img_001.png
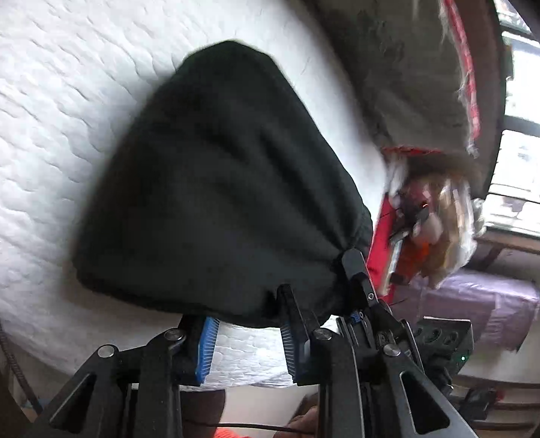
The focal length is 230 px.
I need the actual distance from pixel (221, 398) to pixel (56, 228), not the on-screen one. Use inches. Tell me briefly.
approx 13.5 inches
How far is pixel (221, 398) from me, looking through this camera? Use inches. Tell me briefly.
The camera is 11.1 inches from pixel (221, 398).
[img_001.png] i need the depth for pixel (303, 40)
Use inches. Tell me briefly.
Roughly 9.6 inches from the viewpoint.
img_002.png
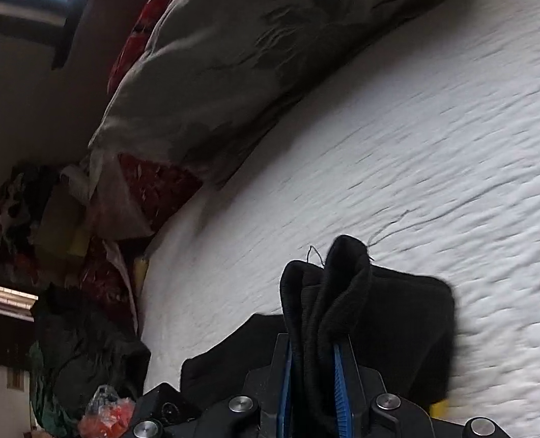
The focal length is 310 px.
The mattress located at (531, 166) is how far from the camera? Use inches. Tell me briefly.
6.7 inches from the camera.
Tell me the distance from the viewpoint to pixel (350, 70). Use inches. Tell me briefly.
It's 14.6 inches away.
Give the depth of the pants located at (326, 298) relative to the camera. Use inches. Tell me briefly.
4.7 inches from the camera.
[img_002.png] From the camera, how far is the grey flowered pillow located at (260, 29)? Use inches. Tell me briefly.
Close to 13.0 inches.
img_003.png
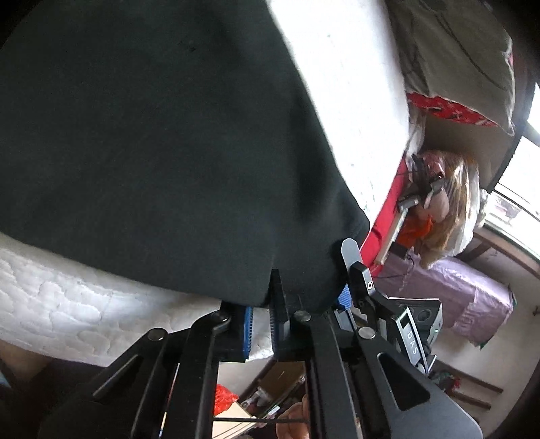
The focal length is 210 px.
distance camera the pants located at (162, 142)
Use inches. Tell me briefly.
About 2.9 inches.
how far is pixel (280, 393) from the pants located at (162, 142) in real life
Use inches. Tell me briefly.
Approximately 96.0 inches.
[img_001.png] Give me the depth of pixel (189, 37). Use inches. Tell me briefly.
Roughly 5.3 inches.
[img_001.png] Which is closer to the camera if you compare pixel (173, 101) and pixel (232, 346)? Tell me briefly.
The nearer one is pixel (173, 101).
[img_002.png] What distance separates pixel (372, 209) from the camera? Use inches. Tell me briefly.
About 11.2 inches.
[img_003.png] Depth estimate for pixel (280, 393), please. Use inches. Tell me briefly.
Around 64.2 inches.
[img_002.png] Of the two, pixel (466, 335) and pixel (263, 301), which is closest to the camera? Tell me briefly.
pixel (466, 335)
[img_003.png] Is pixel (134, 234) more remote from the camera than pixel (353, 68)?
Nope.
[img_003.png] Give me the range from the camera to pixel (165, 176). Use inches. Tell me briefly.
Roughly 3.1 inches from the viewpoint.
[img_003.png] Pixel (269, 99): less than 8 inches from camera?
Yep.
